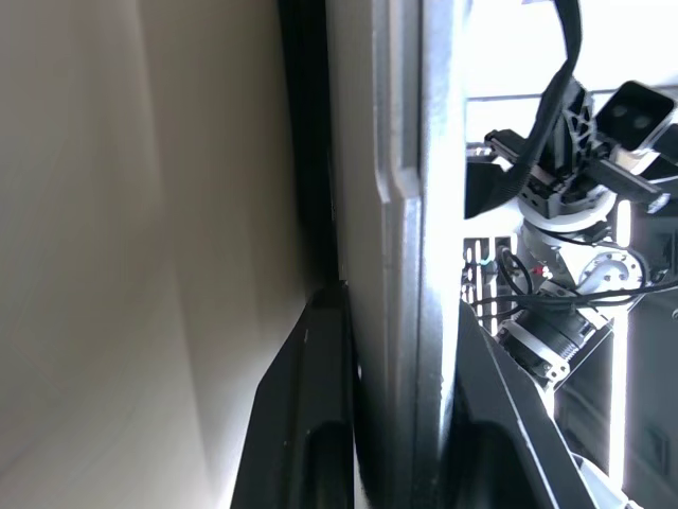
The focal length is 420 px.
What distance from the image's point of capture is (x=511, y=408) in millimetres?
60

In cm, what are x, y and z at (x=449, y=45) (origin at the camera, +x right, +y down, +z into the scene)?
(1.4, -2.7, 5.4)

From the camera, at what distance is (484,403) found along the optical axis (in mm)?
61

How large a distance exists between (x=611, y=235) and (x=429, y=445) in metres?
0.337

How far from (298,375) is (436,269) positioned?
0.028 metres

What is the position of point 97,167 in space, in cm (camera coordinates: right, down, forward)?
(-4.3, -1.5, 7.3)

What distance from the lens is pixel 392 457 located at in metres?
0.062

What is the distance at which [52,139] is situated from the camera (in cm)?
6.2

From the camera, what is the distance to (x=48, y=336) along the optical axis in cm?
6.5

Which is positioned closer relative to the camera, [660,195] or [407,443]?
[407,443]

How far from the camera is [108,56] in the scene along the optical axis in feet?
0.242

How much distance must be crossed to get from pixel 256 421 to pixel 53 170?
4.9cm

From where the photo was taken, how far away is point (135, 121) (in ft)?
0.272

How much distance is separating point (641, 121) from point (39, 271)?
13.66 inches

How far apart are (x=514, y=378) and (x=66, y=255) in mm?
76

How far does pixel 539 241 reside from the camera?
34.2 cm

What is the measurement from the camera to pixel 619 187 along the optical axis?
0.262 meters

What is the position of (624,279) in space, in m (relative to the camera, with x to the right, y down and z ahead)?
(0.230, 0.021, 0.336)

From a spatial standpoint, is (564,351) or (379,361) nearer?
(379,361)

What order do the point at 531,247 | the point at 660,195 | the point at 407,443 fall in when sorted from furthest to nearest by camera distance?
1. the point at 531,247
2. the point at 660,195
3. the point at 407,443

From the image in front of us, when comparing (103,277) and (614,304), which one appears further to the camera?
(614,304)

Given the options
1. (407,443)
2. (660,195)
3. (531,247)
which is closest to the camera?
(407,443)

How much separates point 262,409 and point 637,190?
285mm
